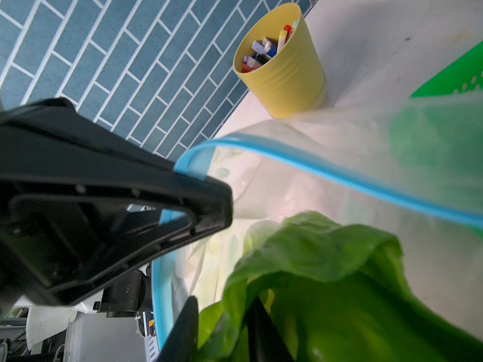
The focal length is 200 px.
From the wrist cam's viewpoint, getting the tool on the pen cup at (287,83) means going up.
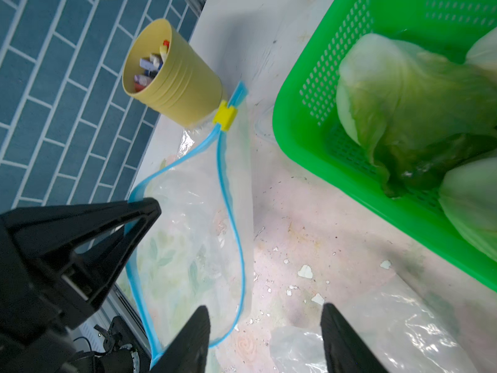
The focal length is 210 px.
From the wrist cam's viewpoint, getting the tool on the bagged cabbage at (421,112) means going up.
